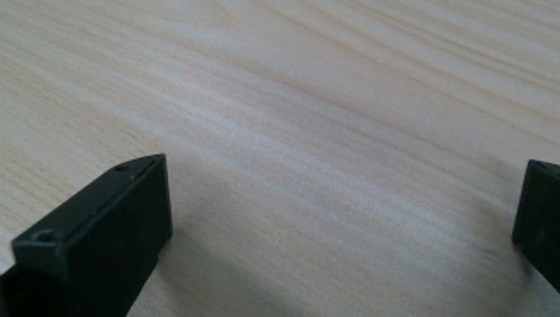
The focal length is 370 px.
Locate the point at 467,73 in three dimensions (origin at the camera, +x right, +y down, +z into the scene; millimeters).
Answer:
(63, -29, 119)

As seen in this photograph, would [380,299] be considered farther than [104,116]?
No

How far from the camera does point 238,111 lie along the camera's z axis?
0.383 feet

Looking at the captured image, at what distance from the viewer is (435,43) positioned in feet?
0.41

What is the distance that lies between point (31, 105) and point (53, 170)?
0.03 metres

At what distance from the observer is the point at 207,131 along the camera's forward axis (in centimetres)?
11.4

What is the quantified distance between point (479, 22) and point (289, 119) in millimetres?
81

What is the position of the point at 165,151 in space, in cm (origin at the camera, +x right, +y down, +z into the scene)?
(-3.4, -0.2, 11.2)

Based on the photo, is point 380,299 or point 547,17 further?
point 547,17

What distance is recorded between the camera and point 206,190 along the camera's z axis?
10.6cm

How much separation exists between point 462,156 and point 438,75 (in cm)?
3.0

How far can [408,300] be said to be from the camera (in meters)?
0.09

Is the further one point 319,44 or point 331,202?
point 319,44

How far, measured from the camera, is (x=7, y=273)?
56 millimetres

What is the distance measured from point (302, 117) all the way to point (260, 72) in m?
0.02

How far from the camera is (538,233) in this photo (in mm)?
76

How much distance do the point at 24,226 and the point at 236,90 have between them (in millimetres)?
69

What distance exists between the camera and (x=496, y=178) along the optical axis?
103 millimetres

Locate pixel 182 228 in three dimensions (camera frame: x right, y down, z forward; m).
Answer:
(-0.026, 0.018, 0.102)

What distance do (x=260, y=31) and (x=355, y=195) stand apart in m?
0.07

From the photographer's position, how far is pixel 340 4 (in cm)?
13.5
